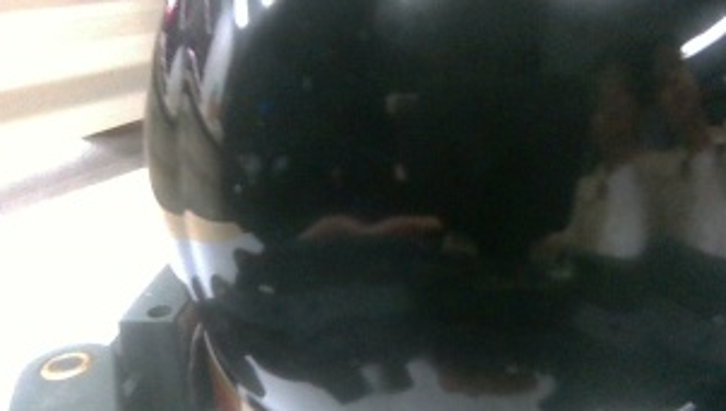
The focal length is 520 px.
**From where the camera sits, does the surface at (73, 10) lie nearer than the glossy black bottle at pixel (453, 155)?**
No.

